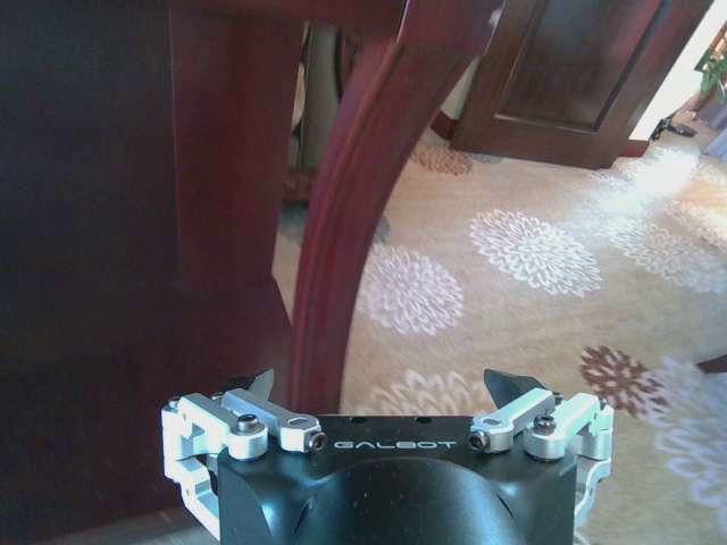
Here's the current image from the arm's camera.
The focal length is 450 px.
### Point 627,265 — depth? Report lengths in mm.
1486

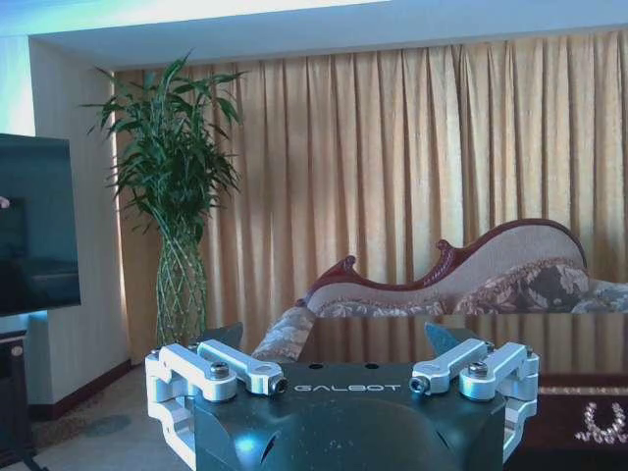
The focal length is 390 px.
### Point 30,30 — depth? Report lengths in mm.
2219

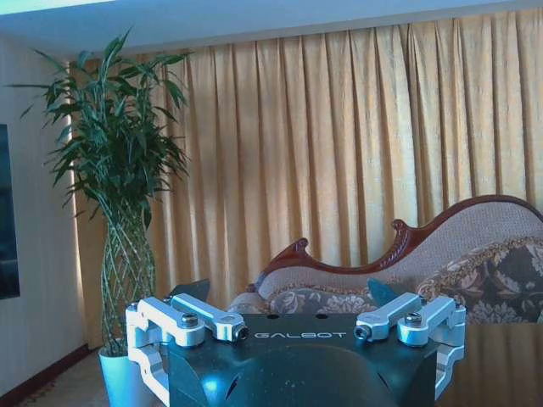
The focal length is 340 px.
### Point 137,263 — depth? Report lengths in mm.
1909

